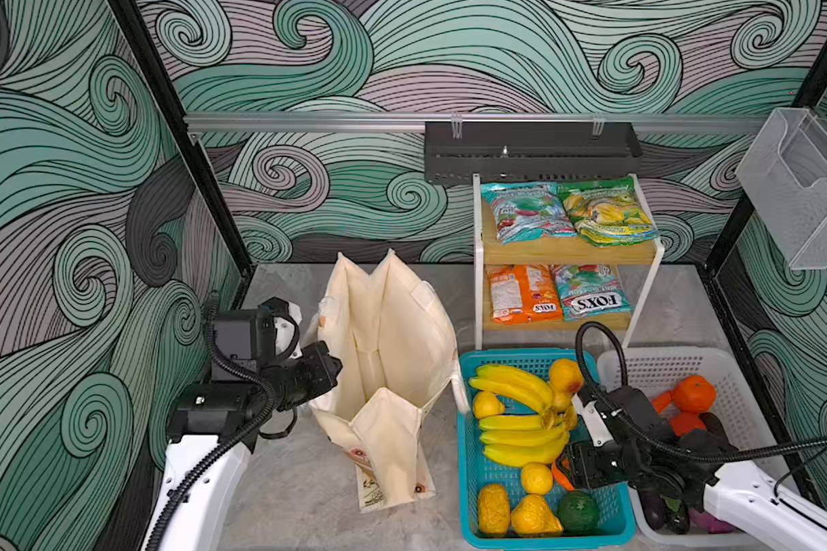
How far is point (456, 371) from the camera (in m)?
0.726
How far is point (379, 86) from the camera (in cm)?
93.7
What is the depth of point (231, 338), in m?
0.539
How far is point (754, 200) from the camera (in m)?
0.955
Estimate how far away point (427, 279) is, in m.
0.818
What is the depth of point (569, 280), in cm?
94.7
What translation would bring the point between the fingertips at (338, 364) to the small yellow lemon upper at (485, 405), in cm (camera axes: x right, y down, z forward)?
23.6, 10.0, 18.6
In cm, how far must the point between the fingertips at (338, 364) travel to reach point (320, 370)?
10.8
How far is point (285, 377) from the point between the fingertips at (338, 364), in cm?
15.0
